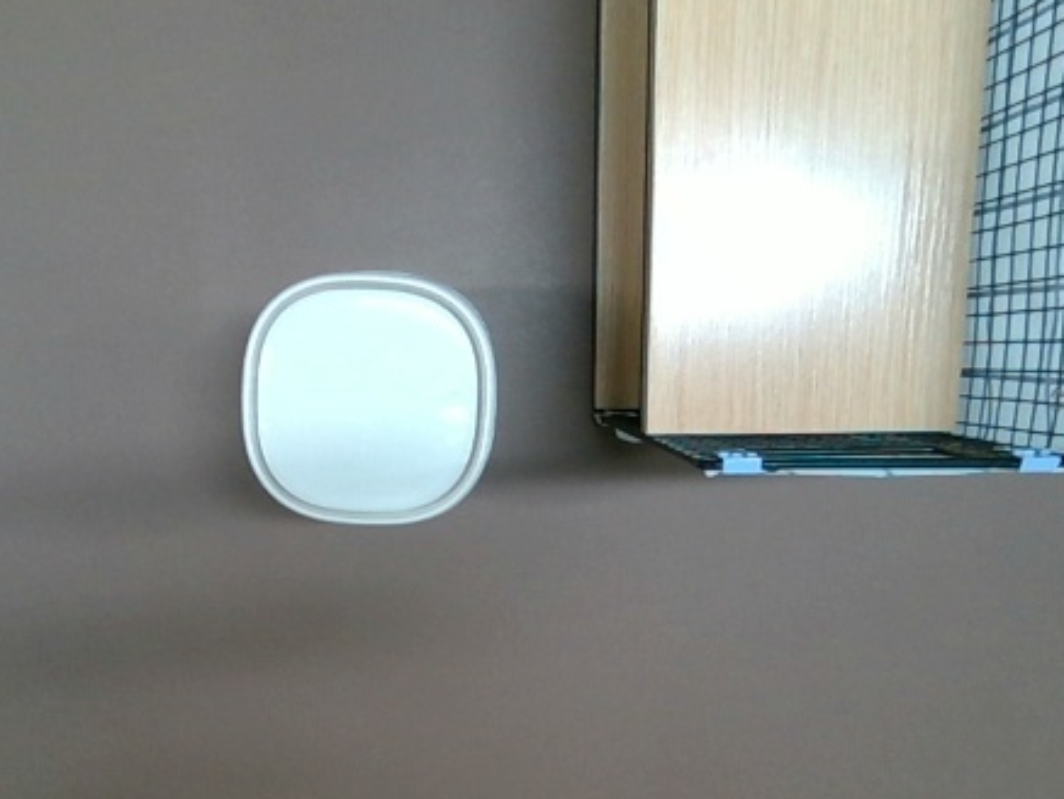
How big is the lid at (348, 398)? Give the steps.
Physical span: about 13.0 cm
Endpoints: (244, 398), (493, 398)
Apparent span = 493 - 244 = 249 px
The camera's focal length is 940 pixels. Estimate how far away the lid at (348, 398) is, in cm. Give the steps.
Distance from the camera = focal length * physical span / apparent span = 940 * 13.0 / 249 = 49.1 cm
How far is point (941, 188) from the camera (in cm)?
44.4
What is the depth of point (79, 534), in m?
0.645
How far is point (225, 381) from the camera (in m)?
0.626
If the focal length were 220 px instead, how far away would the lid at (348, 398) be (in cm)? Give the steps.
Distance from the camera = focal length * physical span / apparent span = 220 * 13.0 / 249 = 11.5 cm
